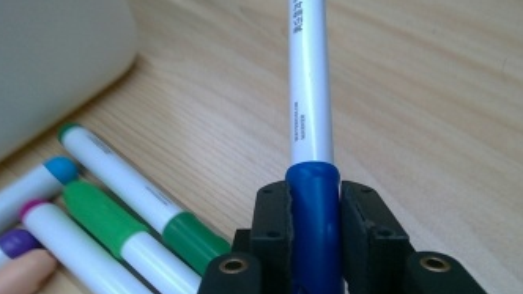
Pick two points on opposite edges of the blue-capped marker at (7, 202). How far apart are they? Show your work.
Physical span ≈ 1.5 cm
Opposite edges: (0, 191), (18, 219)
Apparent span = √((18 − 0)² + (219 − 191)²) = 33 px
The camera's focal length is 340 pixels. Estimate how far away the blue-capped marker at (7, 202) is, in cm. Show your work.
Depth = focal length × physical span ÷ apparent span = 340 × 1.5 ÷ 33 = 15.5 cm
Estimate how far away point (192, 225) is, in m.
0.144
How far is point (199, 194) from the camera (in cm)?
16.8
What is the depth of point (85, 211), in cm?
15.0
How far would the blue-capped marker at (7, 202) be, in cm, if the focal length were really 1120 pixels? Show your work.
Depth = focal length × physical span ÷ apparent span = 1120 × 1.5 ÷ 33 = 50.9 cm
